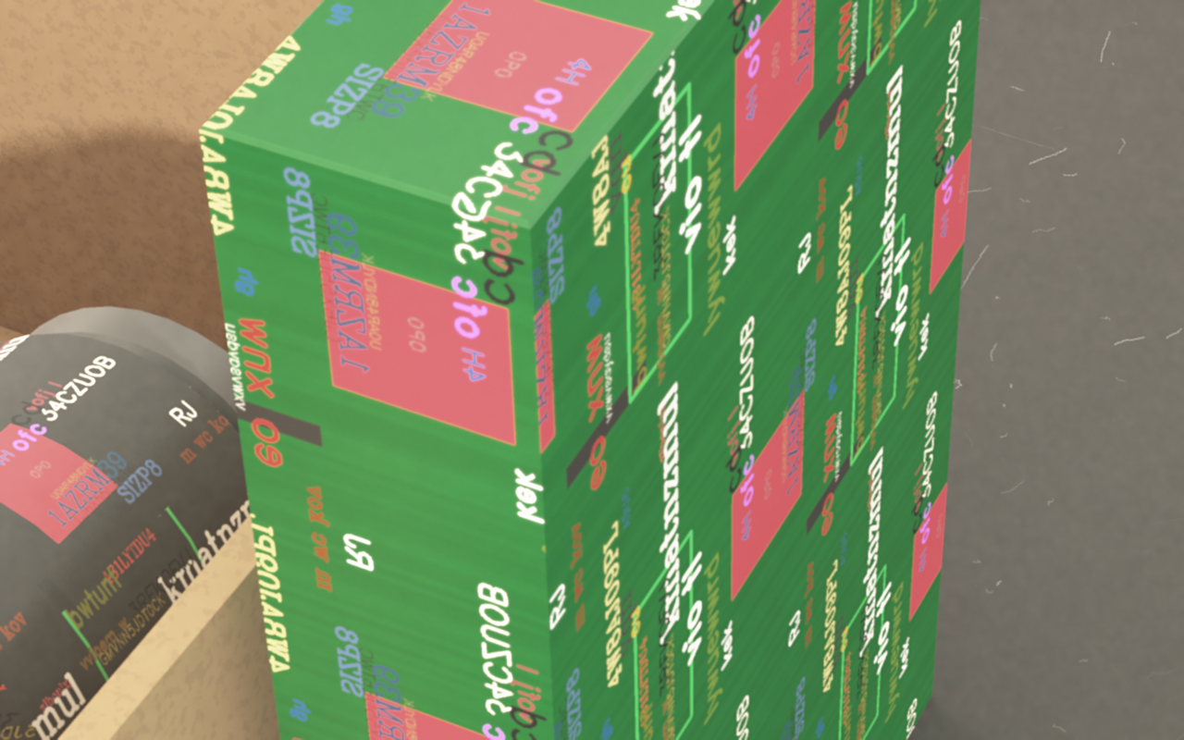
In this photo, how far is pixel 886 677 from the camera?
70.0cm

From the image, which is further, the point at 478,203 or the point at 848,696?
the point at 848,696

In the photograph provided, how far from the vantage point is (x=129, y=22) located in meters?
0.749

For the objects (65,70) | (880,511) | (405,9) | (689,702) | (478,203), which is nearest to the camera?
(478,203)

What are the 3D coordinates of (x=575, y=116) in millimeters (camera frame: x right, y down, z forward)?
(-2, -37, 459)

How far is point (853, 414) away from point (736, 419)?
0.231ft

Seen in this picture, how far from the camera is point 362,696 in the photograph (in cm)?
52.8

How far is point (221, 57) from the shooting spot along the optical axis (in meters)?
0.741

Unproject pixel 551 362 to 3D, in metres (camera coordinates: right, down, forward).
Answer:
(-0.006, -0.001, 0.463)

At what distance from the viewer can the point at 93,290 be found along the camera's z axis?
32.25 inches

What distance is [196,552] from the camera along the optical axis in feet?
2.032

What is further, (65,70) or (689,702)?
(65,70)

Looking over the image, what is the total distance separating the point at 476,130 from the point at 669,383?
73mm

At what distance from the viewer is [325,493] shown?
49.9 centimetres

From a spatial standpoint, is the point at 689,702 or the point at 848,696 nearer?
the point at 689,702

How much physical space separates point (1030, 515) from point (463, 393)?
34.7 centimetres

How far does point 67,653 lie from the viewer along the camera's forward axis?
58.6 centimetres

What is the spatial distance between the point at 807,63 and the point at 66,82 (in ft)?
0.967

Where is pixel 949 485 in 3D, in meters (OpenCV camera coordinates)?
(0.090, 0.029, 0.798)

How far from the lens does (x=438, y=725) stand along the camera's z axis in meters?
0.524

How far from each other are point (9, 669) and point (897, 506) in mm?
194

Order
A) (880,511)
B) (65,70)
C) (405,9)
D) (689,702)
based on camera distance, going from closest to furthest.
(405,9)
(689,702)
(880,511)
(65,70)

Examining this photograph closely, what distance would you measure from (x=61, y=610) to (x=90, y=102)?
8.53 inches
